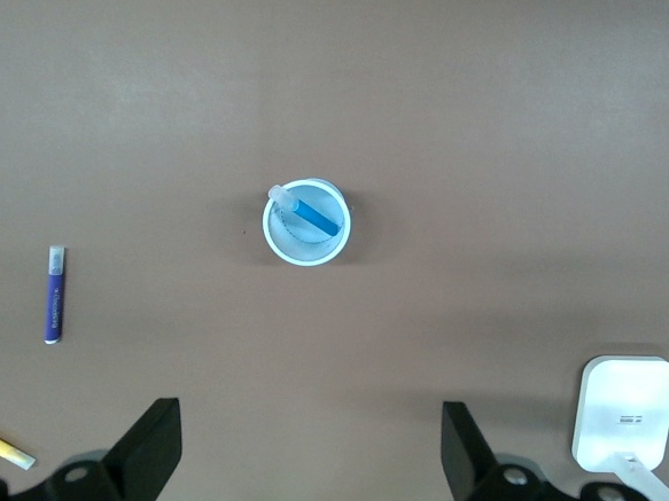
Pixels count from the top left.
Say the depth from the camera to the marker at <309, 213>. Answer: 488mm
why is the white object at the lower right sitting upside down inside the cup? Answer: It isn't in the cup, it's by itself near the right edge of the photo.
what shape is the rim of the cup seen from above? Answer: round, a circle
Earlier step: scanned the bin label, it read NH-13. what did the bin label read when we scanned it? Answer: NH-13
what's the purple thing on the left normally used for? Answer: writing or drawing
